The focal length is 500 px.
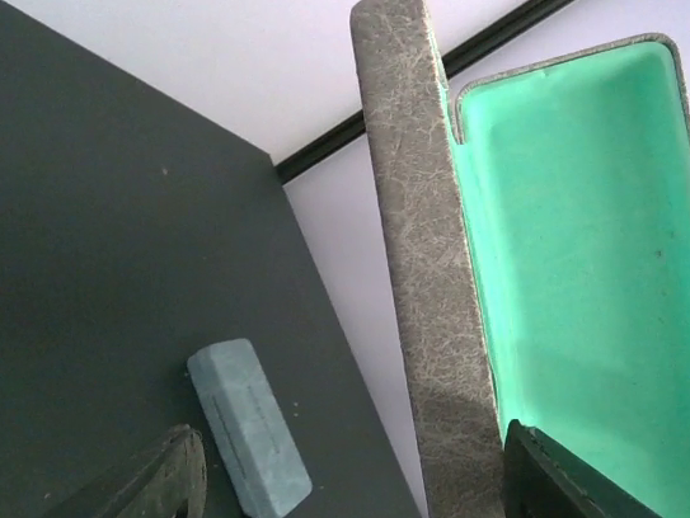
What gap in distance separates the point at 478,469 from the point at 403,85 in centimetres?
7.5

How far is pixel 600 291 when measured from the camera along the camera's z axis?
13.1 centimetres

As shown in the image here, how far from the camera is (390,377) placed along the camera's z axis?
2.704 feet

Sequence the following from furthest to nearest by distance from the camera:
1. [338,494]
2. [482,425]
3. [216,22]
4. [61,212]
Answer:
[216,22] > [338,494] > [61,212] > [482,425]

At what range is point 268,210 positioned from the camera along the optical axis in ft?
2.545

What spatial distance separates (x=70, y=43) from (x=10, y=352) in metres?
0.377

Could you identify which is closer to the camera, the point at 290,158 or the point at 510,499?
the point at 510,499

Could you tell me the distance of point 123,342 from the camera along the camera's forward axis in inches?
15.73

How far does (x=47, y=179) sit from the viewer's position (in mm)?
416

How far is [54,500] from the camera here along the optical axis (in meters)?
0.292

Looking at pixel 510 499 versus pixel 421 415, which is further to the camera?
pixel 421 415

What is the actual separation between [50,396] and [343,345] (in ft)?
1.595

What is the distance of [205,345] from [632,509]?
1.517ft

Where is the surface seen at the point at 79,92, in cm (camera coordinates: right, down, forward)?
(-26.9, -16.9, 51.3)

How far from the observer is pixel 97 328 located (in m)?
0.384

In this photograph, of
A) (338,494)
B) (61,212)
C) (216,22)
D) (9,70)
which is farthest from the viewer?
(216,22)

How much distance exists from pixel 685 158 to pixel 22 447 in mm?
353

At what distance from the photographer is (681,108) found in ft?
0.415

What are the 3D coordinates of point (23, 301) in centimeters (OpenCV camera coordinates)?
(-22.0, 2.9, 34.2)

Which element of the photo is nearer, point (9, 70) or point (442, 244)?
point (442, 244)

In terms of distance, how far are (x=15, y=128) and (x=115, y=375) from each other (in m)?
0.220

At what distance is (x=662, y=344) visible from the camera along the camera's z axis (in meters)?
0.125

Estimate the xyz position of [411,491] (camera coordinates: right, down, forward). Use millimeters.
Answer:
(99, 347, 728)
